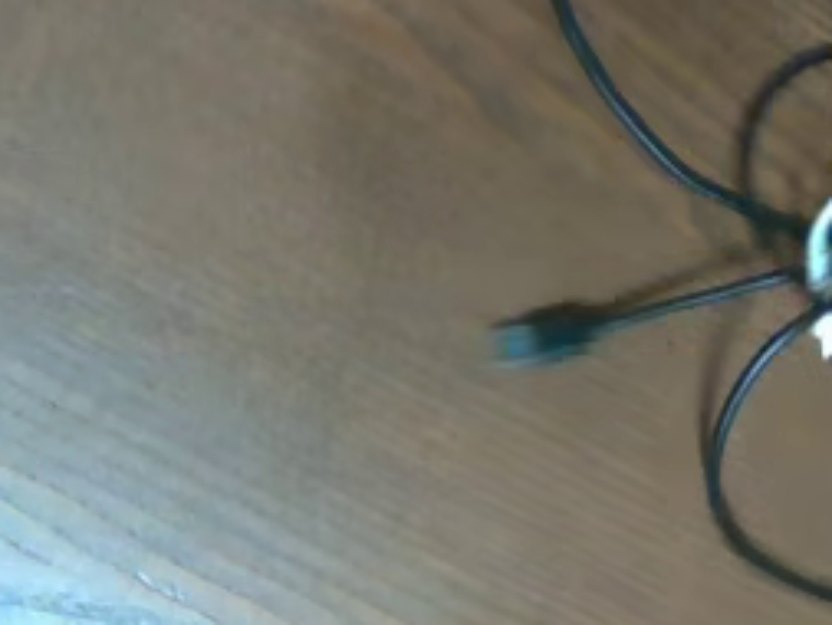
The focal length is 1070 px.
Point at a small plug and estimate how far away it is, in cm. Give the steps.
Location: (547, 333)
Endpoints: (499, 352), (598, 318)
Apparent size = √((598 - 499)² + (352 - 318)²) = 105 px
True size ≈ 3.5 cm
Distance from the camera = focal length · true size / apparent size = 1070 · 3.5 / 105 = 35.7 cm
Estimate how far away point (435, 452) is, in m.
0.341
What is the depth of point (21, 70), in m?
0.308
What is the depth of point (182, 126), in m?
0.319
